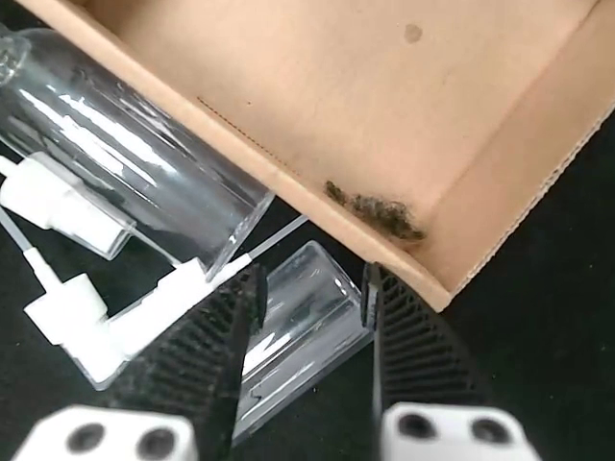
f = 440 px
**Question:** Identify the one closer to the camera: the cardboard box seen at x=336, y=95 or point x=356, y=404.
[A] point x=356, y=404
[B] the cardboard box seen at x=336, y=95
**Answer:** [B]

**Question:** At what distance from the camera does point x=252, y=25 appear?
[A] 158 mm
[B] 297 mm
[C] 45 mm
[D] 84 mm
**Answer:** [A]

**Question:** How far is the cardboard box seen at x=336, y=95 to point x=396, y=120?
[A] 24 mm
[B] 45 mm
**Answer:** [A]

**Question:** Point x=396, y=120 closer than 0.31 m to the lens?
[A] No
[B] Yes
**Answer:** [B]

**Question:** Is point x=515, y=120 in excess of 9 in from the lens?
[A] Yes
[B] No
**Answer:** [B]

